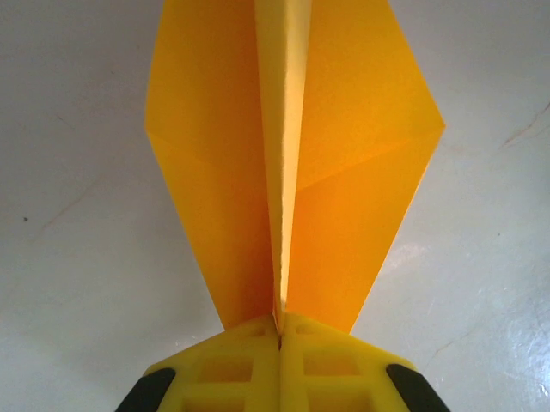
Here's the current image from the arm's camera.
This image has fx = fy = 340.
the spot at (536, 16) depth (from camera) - 5.0 inches
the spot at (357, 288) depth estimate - 3.9 inches
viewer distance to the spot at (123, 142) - 4.2 inches
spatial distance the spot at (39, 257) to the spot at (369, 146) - 4.2 inches
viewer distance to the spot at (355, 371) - 2.6 inches
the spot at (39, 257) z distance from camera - 4.2 inches
